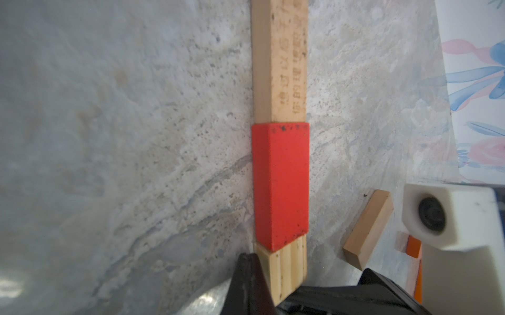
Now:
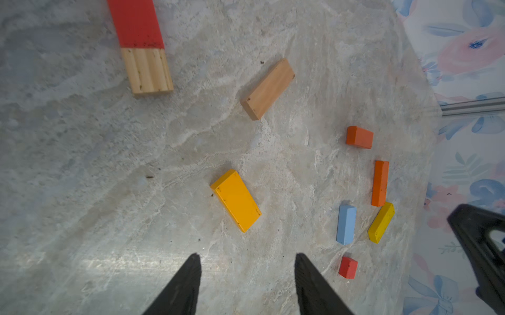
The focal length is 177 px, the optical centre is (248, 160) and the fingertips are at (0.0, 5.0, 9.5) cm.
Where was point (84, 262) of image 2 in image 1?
out of view
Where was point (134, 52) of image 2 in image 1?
[281, 253]
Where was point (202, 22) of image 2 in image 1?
[329, 168]
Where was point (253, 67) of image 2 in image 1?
[358, 202]
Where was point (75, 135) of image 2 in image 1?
out of view
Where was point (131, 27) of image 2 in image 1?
[286, 220]
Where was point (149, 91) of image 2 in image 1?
[287, 295]
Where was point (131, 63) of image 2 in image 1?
[276, 270]
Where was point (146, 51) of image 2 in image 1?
[292, 245]
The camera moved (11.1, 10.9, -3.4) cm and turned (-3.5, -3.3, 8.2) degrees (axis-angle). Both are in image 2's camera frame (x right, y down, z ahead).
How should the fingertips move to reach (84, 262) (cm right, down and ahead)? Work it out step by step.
Match in image 1: out of view, so can't triangulate
Estimated depth ≈ 13.3 cm
Right of the camera ≈ -12.4 cm
Down from the camera ≈ 7.3 cm
Offset = (right, down, depth) - fingertips = (-12.4, 7.3, 13.3) - (0.0, 5.0, 9.5) = (-12.4, 2.3, 3.8) cm
Between the fingers? no
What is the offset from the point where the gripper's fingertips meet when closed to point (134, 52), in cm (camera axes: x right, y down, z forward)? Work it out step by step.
Match in image 1: (281, 253)
Lens distortion: small
Corrected for the turn = (281, 253) rotated by (3.5, 3.3, -8.2) degrees = (303, 235)
Shift in y = 235 - 52 = 183 px
Pixels from centre = 235 - 160 = 75 px
Depth = (focal length · move down - pixels from centre · move ahead) / shift = (177 · 10.9 - 75 · (-3.4)) / 183 = (1929.3 - (-255)) / 183 = 2184.3 / 183 = 11.9 cm
Right of the camera ≈ -7.7 cm
Down from the camera ≈ -6.8 cm
Offset = (right, down, depth) - fingertips = (-7.7, -6.8, 11.9) - (0.0, 5.0, 9.5) = (-7.7, -11.8, 2.4) cm
Between the fingers? no
